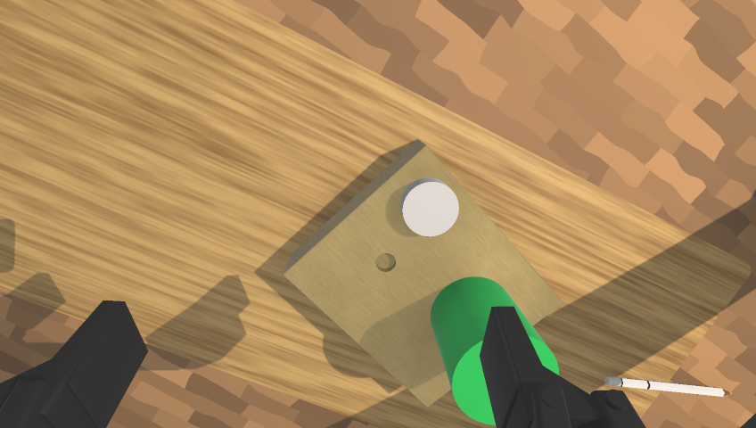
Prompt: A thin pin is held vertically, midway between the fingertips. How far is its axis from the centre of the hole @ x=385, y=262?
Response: 43 mm

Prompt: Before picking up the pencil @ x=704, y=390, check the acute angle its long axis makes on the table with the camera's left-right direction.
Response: 8 deg

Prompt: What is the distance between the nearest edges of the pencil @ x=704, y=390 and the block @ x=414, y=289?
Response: 104 mm

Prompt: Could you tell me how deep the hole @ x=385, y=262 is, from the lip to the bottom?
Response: 5 mm

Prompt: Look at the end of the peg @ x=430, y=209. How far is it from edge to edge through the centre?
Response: 33 mm

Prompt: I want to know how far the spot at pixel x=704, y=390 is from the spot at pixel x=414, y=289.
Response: 266 mm

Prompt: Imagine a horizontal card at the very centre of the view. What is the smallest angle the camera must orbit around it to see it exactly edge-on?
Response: 74 deg

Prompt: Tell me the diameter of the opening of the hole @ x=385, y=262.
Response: 13 mm

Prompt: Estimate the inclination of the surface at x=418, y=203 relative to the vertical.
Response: 90 deg

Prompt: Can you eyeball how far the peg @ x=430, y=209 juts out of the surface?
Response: 13 mm

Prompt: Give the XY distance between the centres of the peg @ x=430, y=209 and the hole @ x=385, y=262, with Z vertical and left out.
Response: 45 mm

